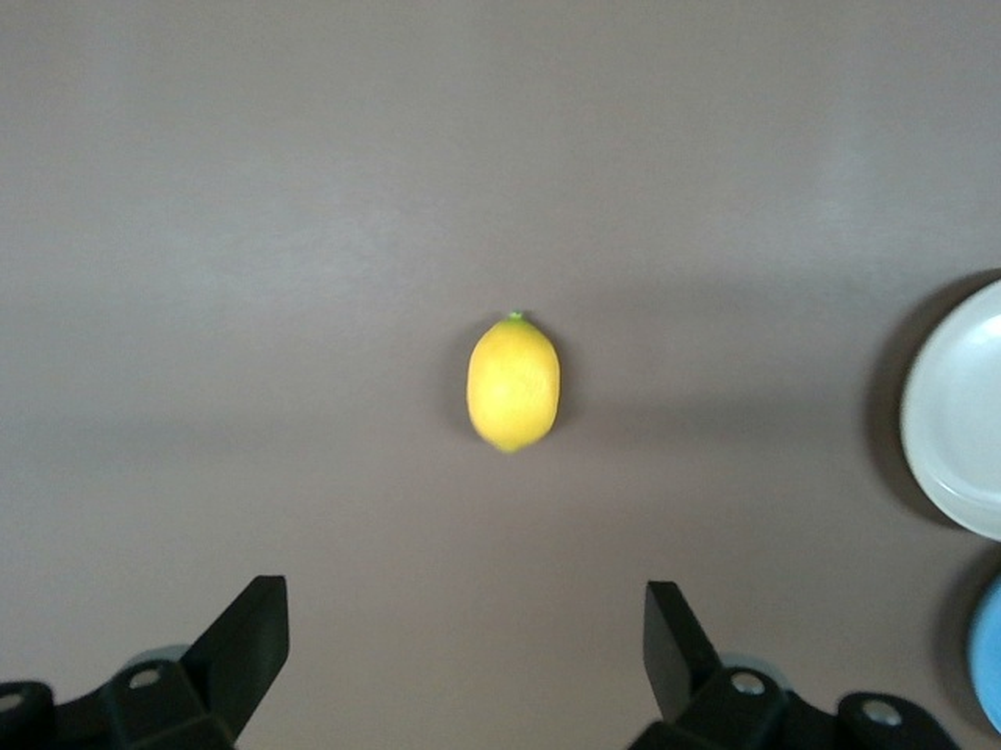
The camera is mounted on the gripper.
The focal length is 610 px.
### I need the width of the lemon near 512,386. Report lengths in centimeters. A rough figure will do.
About 6 centimeters.

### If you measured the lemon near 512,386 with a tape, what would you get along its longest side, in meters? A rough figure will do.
My estimate is 0.09 meters.

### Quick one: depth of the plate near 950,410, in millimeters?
About 430 millimeters from the camera.

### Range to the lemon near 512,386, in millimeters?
Depth: 389 millimeters.

